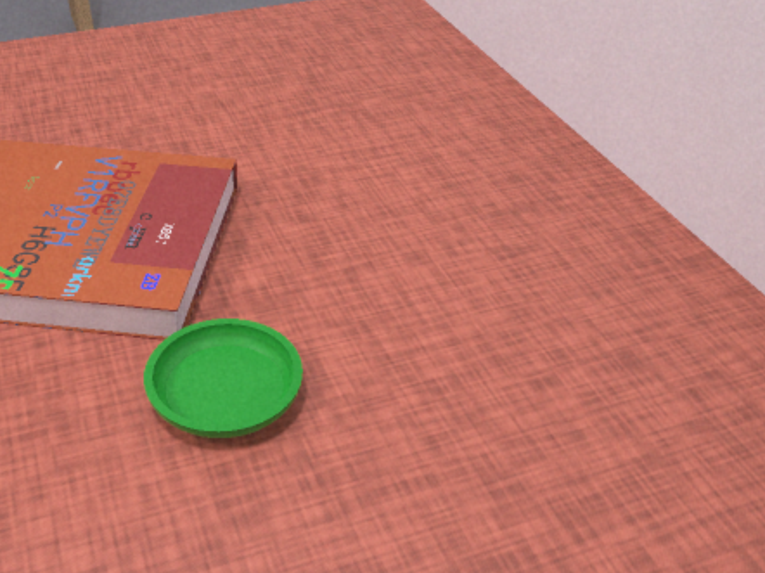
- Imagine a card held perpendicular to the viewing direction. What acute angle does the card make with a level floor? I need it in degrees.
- 51°
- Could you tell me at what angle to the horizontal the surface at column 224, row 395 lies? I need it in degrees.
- 0°
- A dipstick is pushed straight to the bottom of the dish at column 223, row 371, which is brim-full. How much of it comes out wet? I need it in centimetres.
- 1 cm
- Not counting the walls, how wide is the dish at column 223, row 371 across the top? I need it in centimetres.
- 6 cm
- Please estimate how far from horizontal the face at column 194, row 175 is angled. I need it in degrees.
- 0°
